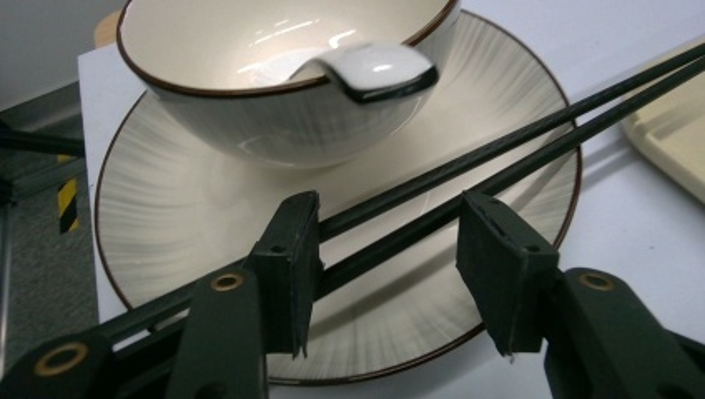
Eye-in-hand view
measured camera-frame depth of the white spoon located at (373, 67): 6.8 cm.
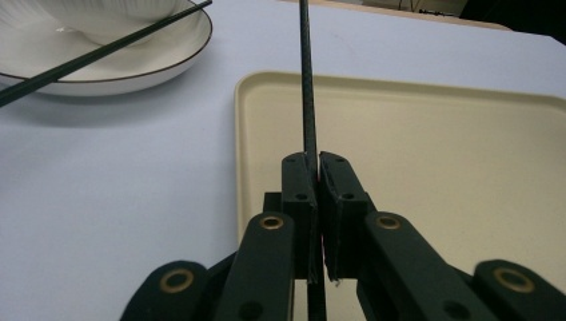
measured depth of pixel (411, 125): 25.3 cm.
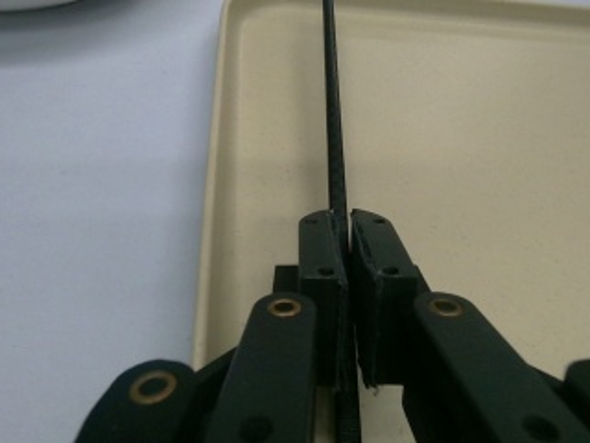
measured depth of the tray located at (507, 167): 15.1 cm.
